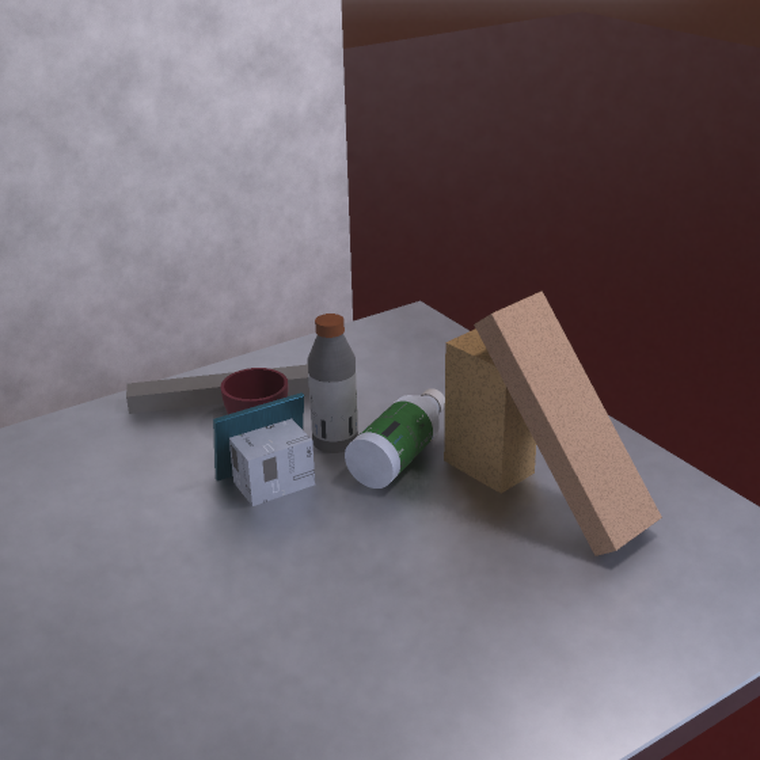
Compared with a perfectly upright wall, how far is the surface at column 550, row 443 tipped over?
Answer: approximately 1 degree
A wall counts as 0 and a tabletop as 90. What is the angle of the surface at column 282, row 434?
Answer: approximately 90 degrees
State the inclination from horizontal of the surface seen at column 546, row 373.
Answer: approximately 48 degrees
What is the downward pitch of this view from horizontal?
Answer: approximately 30 degrees
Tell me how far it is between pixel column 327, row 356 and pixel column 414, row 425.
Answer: approximately 115 millimeters
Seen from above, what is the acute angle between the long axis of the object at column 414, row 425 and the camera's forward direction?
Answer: approximately 31 degrees
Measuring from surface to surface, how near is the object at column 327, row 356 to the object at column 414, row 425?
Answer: approximately 24 millimeters
